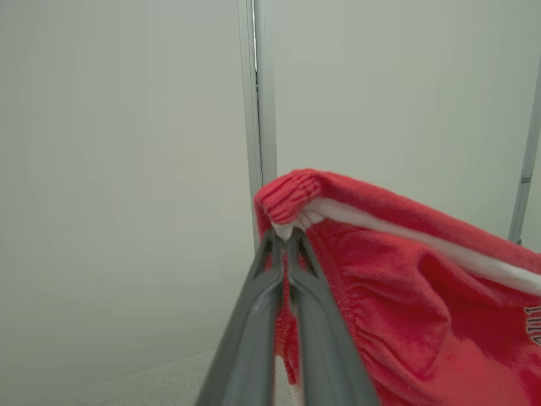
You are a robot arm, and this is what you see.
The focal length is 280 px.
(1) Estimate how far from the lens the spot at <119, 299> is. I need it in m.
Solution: 0.623m.
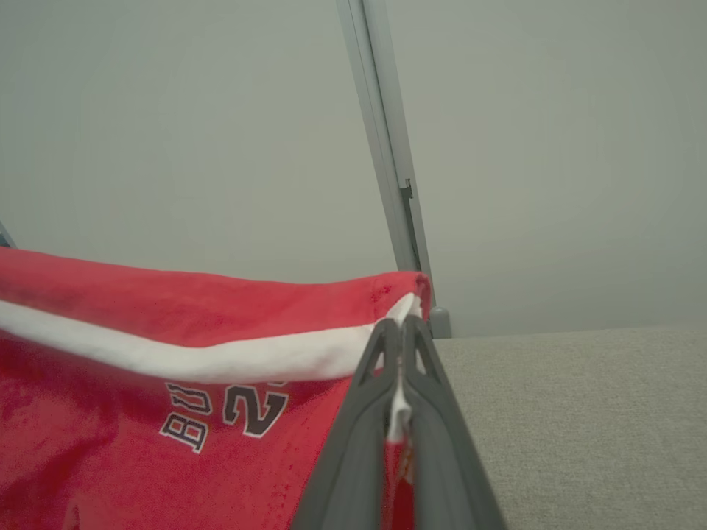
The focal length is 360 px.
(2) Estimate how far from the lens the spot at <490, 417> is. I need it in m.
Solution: 0.284m.
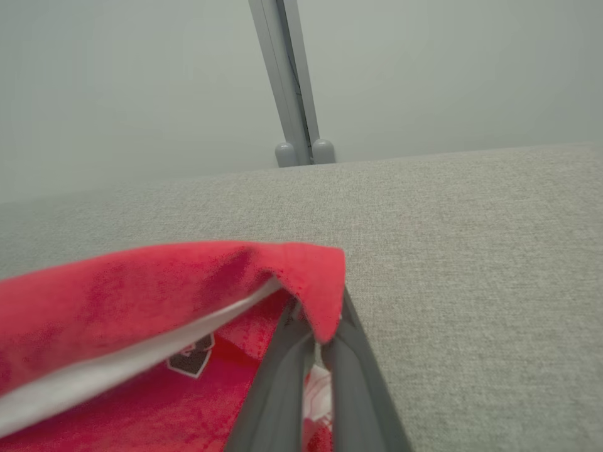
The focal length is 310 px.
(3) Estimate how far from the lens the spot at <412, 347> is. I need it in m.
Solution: 0.120m.
